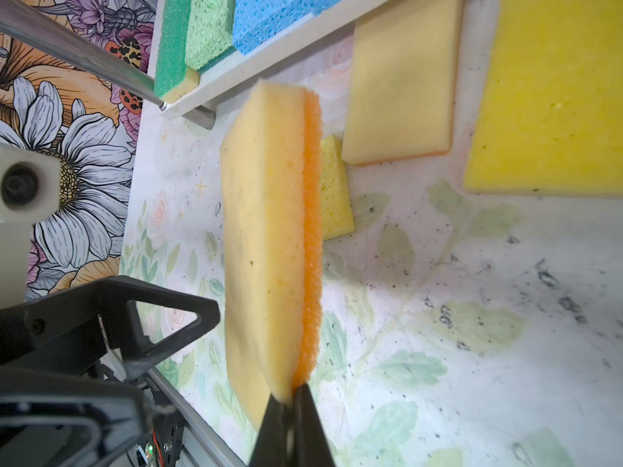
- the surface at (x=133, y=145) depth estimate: 604 millimeters
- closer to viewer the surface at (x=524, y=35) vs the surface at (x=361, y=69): The surface at (x=524, y=35)
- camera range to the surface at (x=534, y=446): 137 millimeters
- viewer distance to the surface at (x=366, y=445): 184 millimeters
